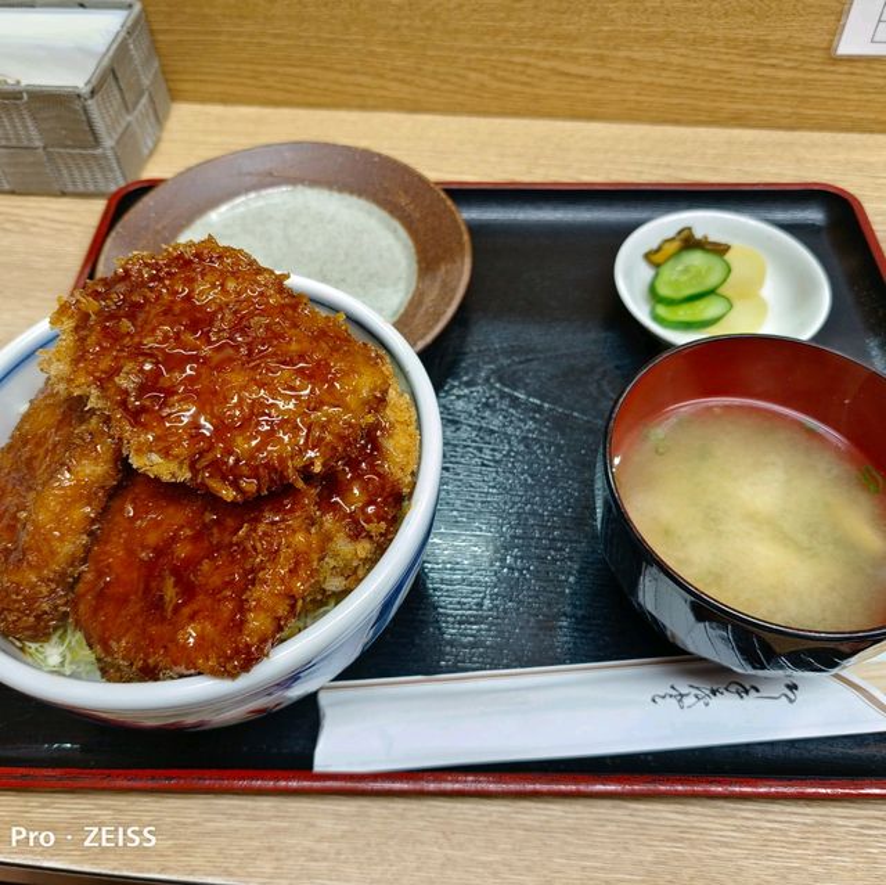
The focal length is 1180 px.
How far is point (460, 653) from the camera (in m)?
0.428
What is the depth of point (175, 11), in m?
0.598
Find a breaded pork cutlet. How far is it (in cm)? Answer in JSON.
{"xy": [216, 371], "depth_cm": 37.4}
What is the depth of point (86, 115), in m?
0.559
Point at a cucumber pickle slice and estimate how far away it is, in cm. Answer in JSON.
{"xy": [688, 276], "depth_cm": 52.4}
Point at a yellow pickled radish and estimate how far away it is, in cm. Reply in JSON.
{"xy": [741, 316], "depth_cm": 52.5}
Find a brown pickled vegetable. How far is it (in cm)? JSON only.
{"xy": [683, 244], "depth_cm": 53.4}
